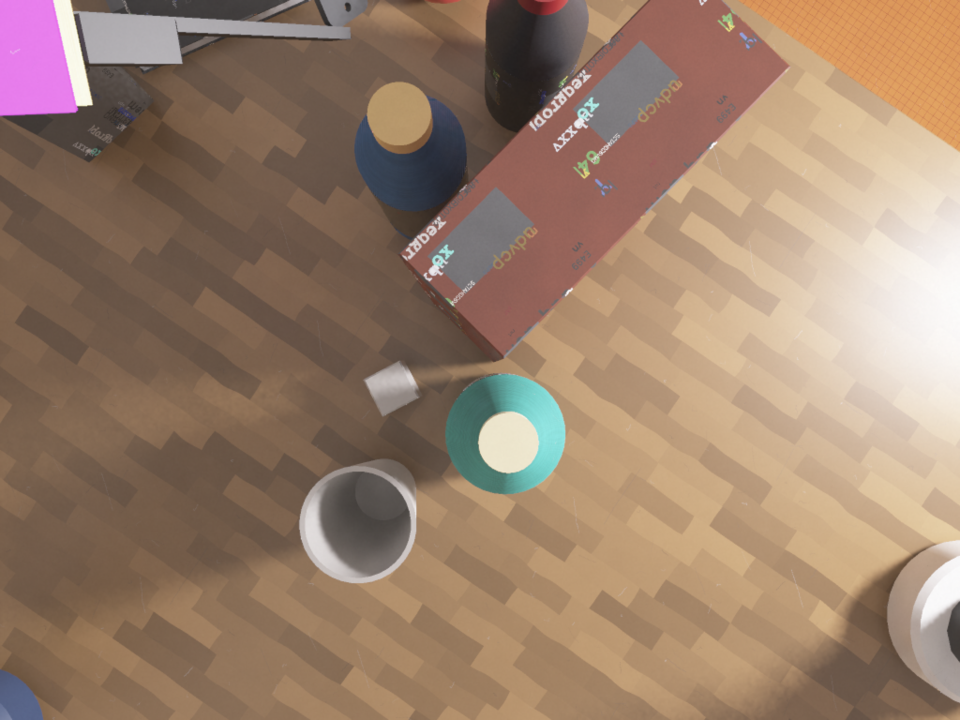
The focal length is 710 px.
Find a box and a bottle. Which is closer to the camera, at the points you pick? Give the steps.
Box: at (589, 167), depth ≈ 28.7 cm
Bottle: at (504, 433), depth ≈ 35.5 cm
Compare the depths: 28.7 < 35.5
Closer: box
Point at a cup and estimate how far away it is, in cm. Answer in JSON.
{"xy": [360, 520], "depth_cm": 48.4}
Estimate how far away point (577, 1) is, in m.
0.382
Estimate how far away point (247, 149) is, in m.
0.507
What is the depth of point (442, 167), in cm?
37.1
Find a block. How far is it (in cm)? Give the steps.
Pixel: (393, 387)
Edge pixels: (373, 397), (412, 377)
Apparent size = √((412 − 373)² + (397 − 377)²) = 44 px
True size ≈ 3.0 cm
Depth = focal length × true size ÷ apparent size = 710 × 3.0 ÷ 44 = 48.4 cm
